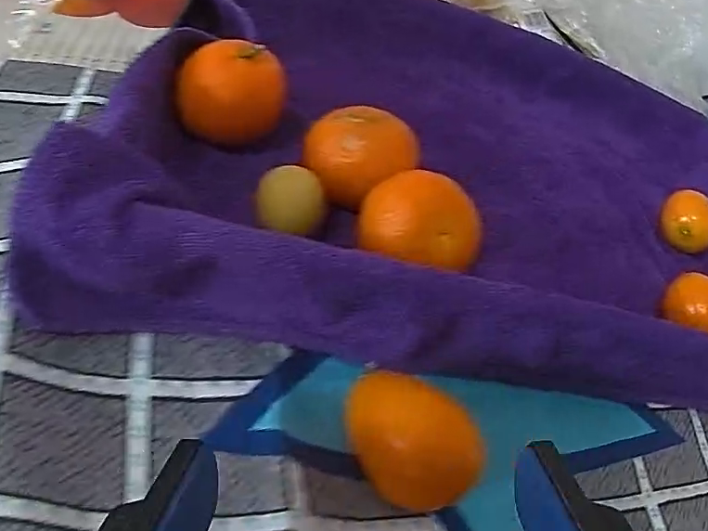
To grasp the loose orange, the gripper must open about 4.1 centimetres.
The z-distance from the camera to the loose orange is 13.7 centimetres.
